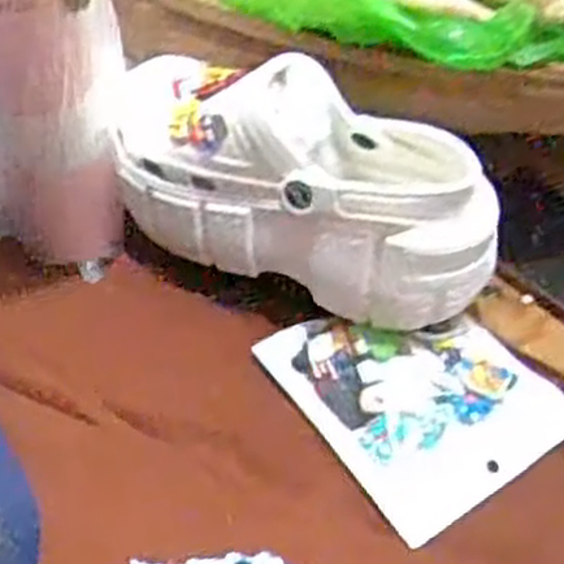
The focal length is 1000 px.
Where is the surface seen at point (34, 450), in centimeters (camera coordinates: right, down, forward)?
(-13.1, 8.9, 52.2)

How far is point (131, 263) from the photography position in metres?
0.617

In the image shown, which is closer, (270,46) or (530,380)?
(530,380)

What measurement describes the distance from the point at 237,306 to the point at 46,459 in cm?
14.6

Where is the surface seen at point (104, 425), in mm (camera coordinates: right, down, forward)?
(-97, 78, 539)

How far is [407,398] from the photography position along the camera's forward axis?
529 mm

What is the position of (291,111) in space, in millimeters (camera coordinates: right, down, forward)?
(5, -92, 536)

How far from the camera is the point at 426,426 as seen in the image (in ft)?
1.718

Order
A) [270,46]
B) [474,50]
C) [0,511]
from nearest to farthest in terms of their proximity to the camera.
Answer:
1. [0,511]
2. [474,50]
3. [270,46]

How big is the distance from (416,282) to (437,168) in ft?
0.216

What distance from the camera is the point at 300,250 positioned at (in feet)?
1.818

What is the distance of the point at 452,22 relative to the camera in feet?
1.780

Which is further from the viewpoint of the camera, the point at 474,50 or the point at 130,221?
the point at 130,221

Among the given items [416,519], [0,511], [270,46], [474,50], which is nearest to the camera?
[0,511]

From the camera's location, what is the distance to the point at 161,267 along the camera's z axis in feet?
2.021

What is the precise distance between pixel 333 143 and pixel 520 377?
0.540ft

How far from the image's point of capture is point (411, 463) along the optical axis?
514mm

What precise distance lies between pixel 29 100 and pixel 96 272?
0.129m

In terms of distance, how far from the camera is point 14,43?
0.497 metres

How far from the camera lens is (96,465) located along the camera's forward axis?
52.4 cm

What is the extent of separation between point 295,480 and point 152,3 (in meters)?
0.304

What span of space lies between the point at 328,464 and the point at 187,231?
15.9cm

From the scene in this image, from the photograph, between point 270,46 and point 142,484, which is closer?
point 142,484
